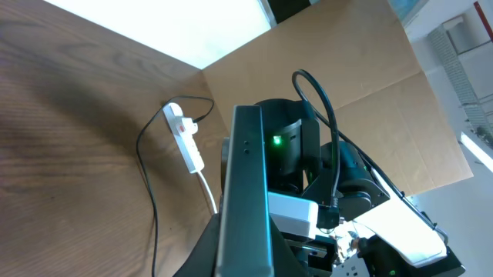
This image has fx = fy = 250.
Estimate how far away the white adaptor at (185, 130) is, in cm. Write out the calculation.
Real size ≈ 20.6 cm
Edges: (173, 103), (202, 169)
Apparent size = √((202 - 173)² + (169 - 103)²) = 72 px
Distance = focal length · real size / apparent size = 250 · 20.6 / 72 = 71.5 cm
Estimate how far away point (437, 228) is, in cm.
34.0
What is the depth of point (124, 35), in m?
0.68
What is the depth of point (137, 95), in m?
0.62
